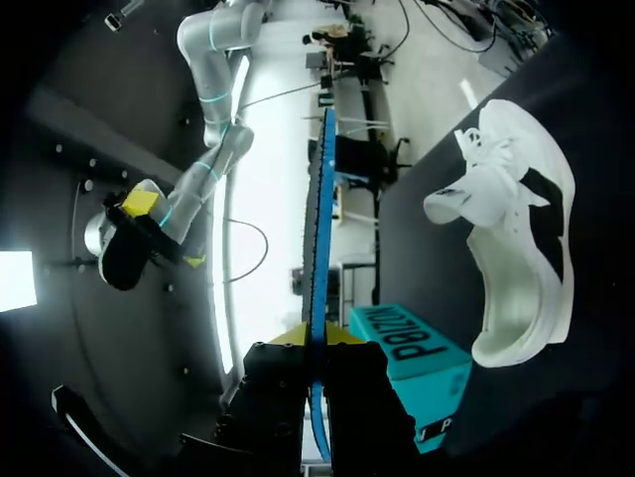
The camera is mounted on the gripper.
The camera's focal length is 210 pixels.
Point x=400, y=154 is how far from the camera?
about 2.25 meters
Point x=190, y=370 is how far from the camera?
about 2.66 meters
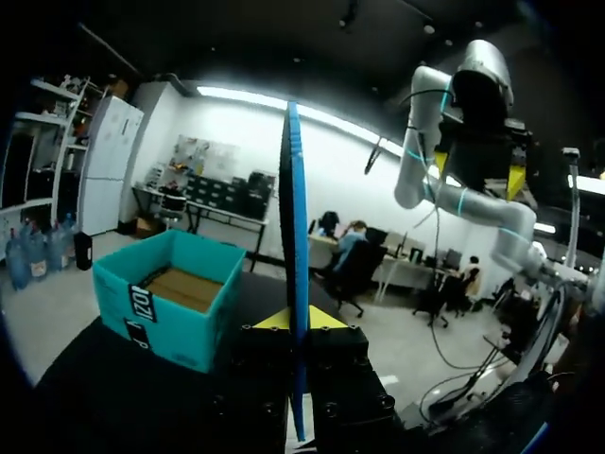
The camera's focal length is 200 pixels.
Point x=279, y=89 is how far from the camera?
about 2.52 meters
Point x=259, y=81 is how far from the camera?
about 2.45 meters
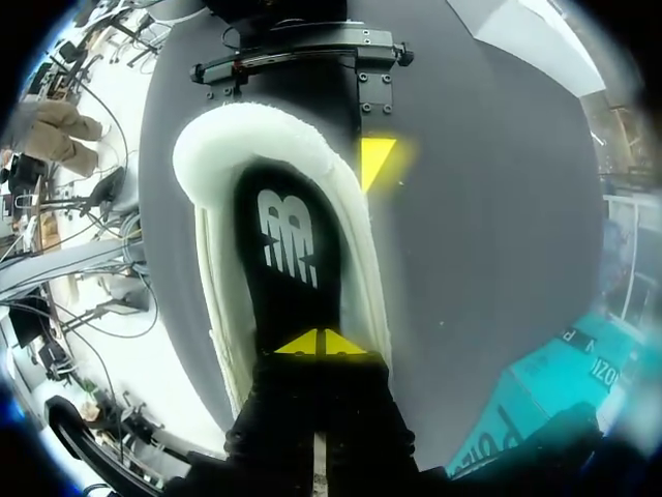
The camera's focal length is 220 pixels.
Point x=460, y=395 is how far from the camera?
about 0.18 meters
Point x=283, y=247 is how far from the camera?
about 0.11 meters
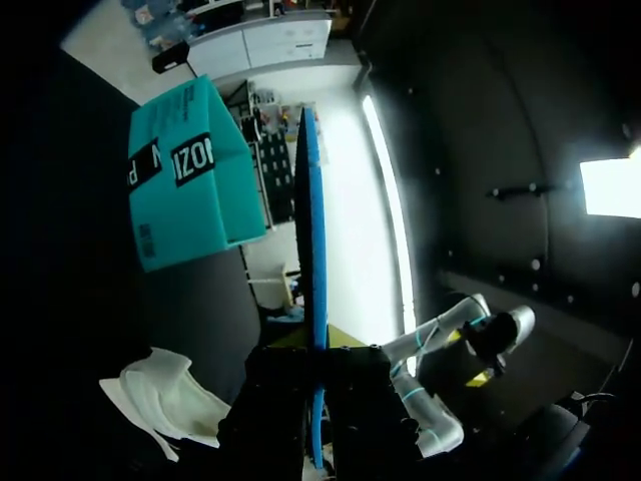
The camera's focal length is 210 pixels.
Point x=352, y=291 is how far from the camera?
about 3.35 meters
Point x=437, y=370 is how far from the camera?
about 3.31 meters
